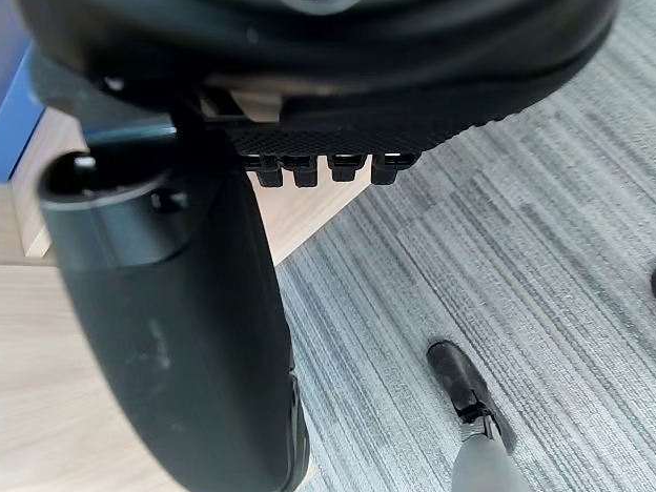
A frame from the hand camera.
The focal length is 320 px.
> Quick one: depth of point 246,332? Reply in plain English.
The depth of point 246,332 is 60 millimeters.
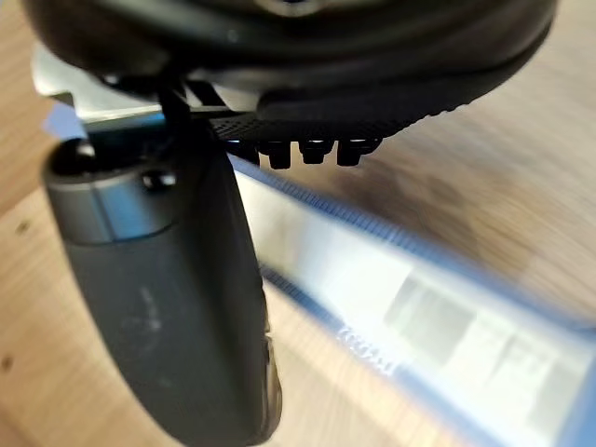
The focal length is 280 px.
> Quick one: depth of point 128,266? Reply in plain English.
The depth of point 128,266 is 52 millimeters.
